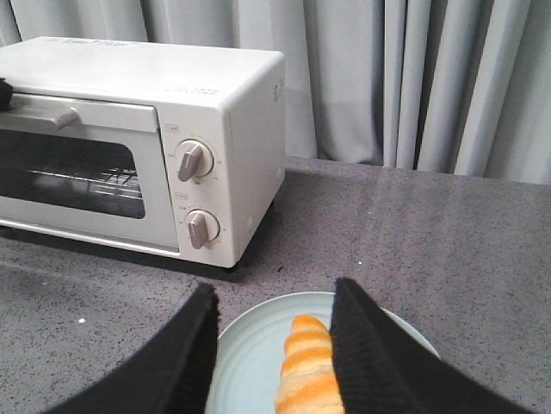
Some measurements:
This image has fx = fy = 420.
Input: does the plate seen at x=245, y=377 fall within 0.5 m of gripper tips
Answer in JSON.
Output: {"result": true}
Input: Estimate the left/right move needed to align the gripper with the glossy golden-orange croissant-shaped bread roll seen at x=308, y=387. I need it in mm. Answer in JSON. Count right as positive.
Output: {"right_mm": 23}
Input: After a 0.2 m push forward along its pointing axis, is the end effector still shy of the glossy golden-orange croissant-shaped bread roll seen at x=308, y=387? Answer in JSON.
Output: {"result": false}
